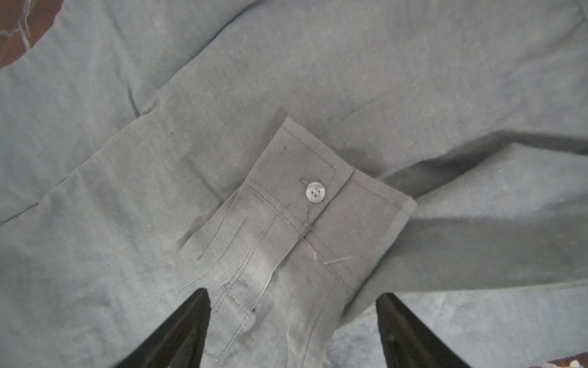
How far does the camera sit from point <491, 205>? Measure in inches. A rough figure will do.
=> 4
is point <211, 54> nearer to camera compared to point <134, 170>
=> yes
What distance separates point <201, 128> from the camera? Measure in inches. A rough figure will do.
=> 6
